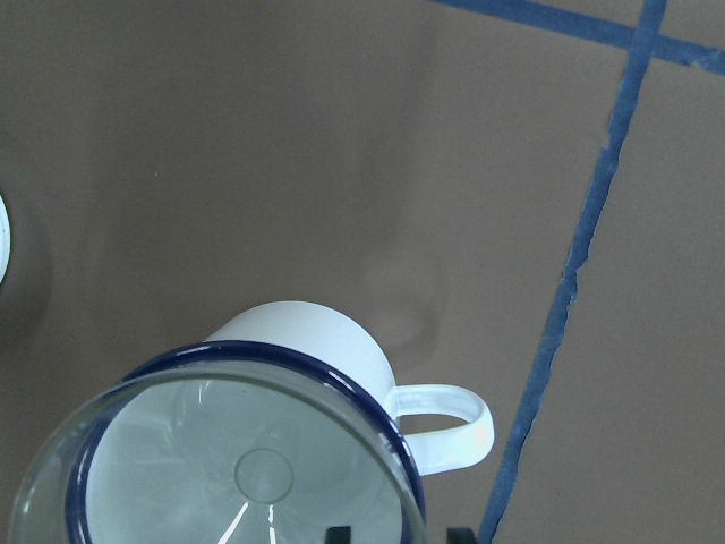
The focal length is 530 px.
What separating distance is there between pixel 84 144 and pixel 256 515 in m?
0.178

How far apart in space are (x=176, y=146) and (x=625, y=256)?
0.210 metres

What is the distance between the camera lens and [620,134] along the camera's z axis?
23.0 centimetres

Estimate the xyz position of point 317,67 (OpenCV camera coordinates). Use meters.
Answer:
(-0.020, -0.091, 0.231)

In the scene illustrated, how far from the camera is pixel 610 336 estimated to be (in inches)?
9.58

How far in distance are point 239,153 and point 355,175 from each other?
2.10 inches

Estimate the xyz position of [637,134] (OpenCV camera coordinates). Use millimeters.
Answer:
(120, -61, 229)

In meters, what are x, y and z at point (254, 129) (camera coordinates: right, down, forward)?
(-0.049, -0.065, 0.236)

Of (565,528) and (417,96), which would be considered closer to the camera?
(417,96)

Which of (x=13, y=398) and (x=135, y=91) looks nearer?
(x=135, y=91)

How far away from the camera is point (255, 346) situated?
0.154 metres

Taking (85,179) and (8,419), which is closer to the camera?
(85,179)

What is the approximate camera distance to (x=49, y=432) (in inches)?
10.38

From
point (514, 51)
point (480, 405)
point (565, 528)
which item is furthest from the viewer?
point (565, 528)

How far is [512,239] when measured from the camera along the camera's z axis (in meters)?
0.239

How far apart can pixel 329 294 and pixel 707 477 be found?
202 millimetres

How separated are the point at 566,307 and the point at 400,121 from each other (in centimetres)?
11.4

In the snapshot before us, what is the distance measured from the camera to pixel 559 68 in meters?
0.226

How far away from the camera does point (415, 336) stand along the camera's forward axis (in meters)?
0.248

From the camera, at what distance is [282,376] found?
0.150 metres

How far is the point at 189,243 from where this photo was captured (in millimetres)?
245

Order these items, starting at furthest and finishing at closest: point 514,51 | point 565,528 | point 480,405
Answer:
point 565,528
point 514,51
point 480,405

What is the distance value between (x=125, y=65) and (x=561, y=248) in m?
0.212
